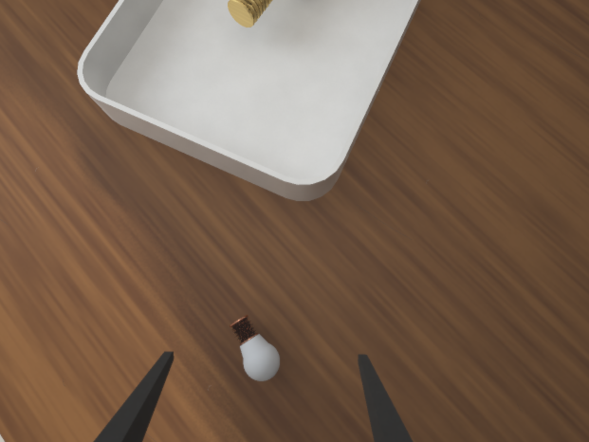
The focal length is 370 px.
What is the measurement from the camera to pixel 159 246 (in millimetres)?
218

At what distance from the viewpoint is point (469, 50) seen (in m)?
0.248

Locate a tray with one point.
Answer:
(257,73)

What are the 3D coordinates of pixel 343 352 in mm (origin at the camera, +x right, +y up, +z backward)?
(27, -72, -203)

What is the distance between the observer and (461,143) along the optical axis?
0.762ft

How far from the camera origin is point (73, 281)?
213 millimetres

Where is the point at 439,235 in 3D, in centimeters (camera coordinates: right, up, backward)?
(8.5, -0.9, -21.8)

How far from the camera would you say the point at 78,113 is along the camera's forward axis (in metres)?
0.239

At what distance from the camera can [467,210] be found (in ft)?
0.727

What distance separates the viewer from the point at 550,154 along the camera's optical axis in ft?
0.755

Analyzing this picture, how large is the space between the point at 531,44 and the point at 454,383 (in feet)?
0.736

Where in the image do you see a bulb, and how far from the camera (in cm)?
(256, 351), 18.7 cm

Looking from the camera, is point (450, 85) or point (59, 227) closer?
point (59, 227)

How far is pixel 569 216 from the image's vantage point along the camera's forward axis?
0.220 meters

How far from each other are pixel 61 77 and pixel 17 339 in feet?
0.559

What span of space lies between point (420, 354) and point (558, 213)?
0.118 meters

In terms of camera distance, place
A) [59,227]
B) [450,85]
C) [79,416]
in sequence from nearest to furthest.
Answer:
[79,416], [59,227], [450,85]

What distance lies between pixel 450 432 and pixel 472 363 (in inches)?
1.47
